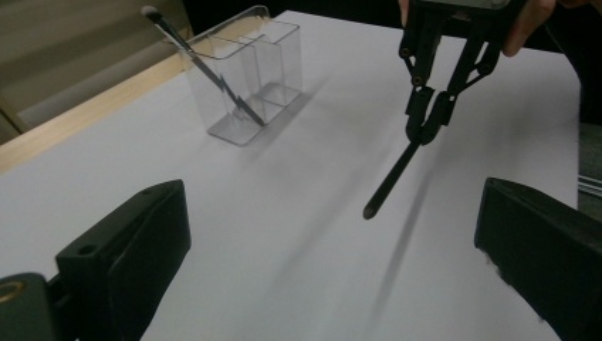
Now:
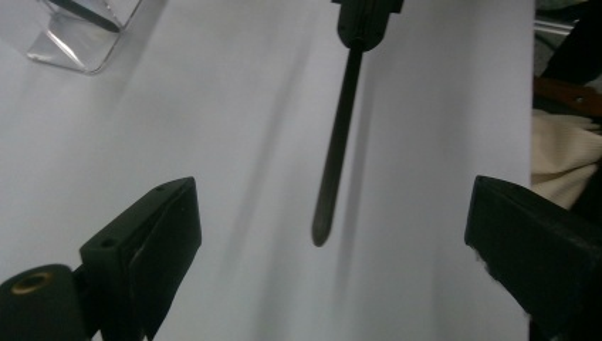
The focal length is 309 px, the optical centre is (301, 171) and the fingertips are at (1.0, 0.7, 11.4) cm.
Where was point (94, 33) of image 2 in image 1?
[248, 125]
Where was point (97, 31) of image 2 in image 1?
[250, 124]
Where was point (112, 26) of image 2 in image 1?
[261, 122]
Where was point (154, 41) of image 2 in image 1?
[283, 134]
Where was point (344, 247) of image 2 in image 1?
[388, 276]
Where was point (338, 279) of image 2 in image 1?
[379, 299]
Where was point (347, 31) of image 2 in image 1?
[411, 131]
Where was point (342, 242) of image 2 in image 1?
[389, 268]
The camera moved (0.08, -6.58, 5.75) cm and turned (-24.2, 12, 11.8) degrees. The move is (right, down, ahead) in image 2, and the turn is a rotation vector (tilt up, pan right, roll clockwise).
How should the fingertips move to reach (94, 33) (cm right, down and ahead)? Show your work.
Match in image 1: (248, 125)
Lens distortion: small
Corrected for the turn = (248, 125) rotated by (24.2, -12, -11.8) degrees = (135, -12)
Disparity in y = -12 - 33 = -45 px
Pixels from centre = -12 - 171 = -183 px
Depth = (focal length · move down - pixels from centre · move ahead) / disparity = (309 · (-6.58) - (-183) · 5.75) / (-45) = (-2033.22 - (-1052.25)) / (-45) = -980.97 / (-45) = 21.8 cm
Right of the camera ≈ -14.8 cm
Down from the camera ≈ -9.8 cm
From the fingertips = (right, down, depth) - fingertips = (-14.8, -9.8, 21.8) - (1.0, 0.7, 11.4) = (-15.8, -10.5, 10.4) cm
Between the fingers? no
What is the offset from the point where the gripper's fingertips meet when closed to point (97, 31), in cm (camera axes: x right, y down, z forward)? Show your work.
Match in image 1: (250, 124)
Lens distortion: small
Corrected for the turn = (250, 124) rotated by (24.2, -12, -11.8) degrees = (137, -14)
Disparity in y = -14 - 31 = -45 px
Pixels from centre = -14 - 171 = -185 px
Depth = (focal length · move down - pixels from centre · move ahead) / disparity = (309 · (-6.58) - (-185) · 5.75) / (-45) = (-2033.22 - (-1063.75)) / (-45) = -969.47 / (-45) = 21.5 cm
Right of the camera = (x - centre x) · depth / focal length = (97 - 301) · 21.5 / 309 = -14.2 cm
Down from the camera = (y - centre y) · depth / focal length = (31 - 171) · 21.5 / 309 = -9.7 cm
From the fingertips = (right, down, depth) - fingertips = (-14.2, -9.7, 21.5) - (1.0, 0.7, 11.4) = (-15.2, -10.4, 10.1) cm
Between the fingers? no
